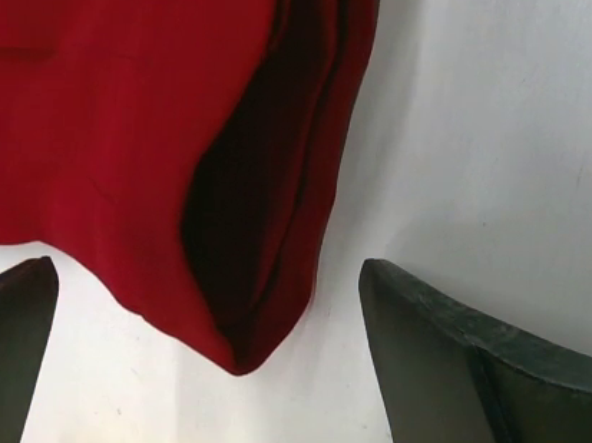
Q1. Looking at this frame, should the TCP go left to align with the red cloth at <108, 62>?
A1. yes

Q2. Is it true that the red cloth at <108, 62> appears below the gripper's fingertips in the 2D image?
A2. No.

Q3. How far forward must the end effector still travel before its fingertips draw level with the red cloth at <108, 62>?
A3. Around 0.088 meters to go.

